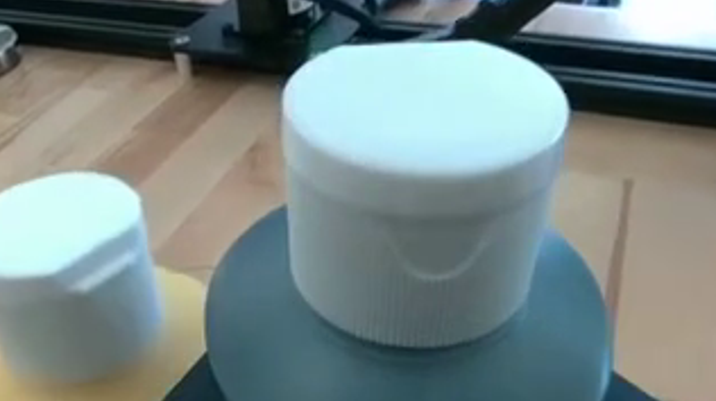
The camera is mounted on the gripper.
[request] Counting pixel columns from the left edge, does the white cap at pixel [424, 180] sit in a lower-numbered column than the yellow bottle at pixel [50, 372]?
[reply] no
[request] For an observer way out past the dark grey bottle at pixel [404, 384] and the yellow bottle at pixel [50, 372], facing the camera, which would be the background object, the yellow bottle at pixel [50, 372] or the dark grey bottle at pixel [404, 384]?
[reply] the dark grey bottle
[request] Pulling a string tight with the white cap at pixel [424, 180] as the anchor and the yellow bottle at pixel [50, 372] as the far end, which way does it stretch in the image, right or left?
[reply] left
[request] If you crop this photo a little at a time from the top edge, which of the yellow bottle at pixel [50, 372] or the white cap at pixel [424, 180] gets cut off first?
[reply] the white cap
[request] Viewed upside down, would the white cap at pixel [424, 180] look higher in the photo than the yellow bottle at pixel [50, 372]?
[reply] no
